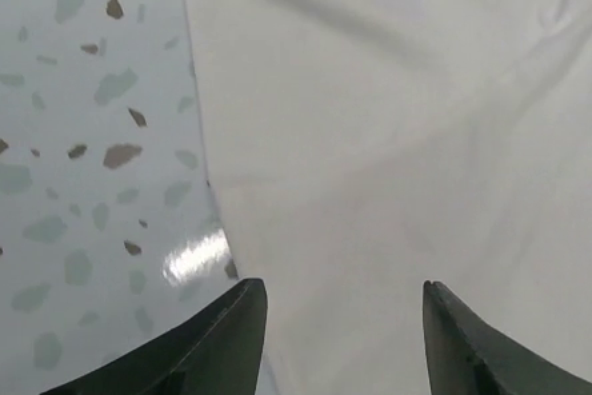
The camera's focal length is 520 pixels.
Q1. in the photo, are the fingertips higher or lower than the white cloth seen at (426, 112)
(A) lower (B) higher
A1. A

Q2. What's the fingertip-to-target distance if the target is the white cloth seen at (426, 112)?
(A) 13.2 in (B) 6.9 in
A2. B

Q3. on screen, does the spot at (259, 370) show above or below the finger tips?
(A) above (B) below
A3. B

